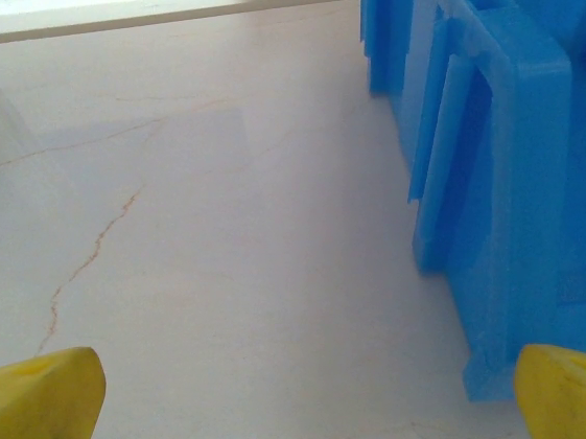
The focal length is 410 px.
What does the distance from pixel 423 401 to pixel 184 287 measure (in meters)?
0.109

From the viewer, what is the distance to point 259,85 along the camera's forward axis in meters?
0.291

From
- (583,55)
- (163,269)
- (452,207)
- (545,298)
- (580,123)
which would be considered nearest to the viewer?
(545,298)

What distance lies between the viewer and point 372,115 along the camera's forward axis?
0.838 ft

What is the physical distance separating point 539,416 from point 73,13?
0.486 meters

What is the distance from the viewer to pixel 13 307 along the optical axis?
0.190 meters

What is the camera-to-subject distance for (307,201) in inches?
8.41

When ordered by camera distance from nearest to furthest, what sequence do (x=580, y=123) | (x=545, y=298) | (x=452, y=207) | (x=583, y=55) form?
(x=545, y=298), (x=452, y=207), (x=580, y=123), (x=583, y=55)

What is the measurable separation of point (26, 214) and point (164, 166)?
0.079 meters

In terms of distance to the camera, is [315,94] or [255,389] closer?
[255,389]

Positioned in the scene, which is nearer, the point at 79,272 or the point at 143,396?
the point at 143,396

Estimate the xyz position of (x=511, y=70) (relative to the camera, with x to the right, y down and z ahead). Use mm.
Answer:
(43, -29, 79)

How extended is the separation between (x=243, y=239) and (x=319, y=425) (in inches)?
3.59

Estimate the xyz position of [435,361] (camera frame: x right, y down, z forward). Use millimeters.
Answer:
(53, 53, 153)

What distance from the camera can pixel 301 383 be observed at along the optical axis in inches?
6.05

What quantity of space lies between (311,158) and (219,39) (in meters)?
0.175

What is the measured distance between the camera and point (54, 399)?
0.263 feet

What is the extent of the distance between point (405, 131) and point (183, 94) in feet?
0.542

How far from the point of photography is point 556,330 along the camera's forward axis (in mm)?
100

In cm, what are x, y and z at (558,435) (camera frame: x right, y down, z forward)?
(5.1, 4.2, 7.8)

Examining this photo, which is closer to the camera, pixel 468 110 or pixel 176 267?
pixel 468 110

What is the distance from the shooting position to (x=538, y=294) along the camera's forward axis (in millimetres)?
95

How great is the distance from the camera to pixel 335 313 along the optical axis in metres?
0.171
